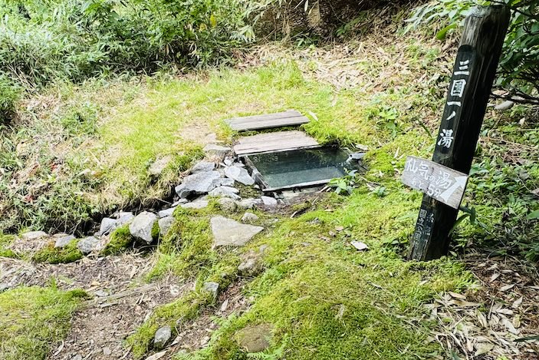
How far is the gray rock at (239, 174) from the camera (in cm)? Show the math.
Edges: (224, 168), (254, 180)
Actual size ≈ 31.1 cm
Size in the image = √((254 - 224)² + (180 - 168)²) = 32 px
Focal length ≈ 430 px
Distance = focal length · actual size / size in the image = 430 · 31.1 / 32 = 417.9 cm
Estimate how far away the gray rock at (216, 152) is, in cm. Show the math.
Edges: (203, 150), (232, 153)
Actual size ≈ 30.8 cm
Size in the image = √((232 - 203)² + (153 - 150)²) = 29 px
Distance = focal length · actual size / size in the image = 430 · 30.8 / 29 = 456.7 cm
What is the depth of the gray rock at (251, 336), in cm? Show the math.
Edges: (234, 336), (272, 336)
Actual size ≈ 19.2 cm
Size in the image = 272 - 234 = 38 px
Distance = focal length · actual size / size in the image = 430 · 19.2 / 38 = 217.3 cm
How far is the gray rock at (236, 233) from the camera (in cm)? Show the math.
Edges: (211, 230), (263, 229)
Actual size ≈ 38.1 cm
Size in the image = √((263 - 211)² + (230 - 229)²) = 52 px
Distance = focal length · actual size / size in the image = 430 · 38.1 / 52 = 315.1 cm
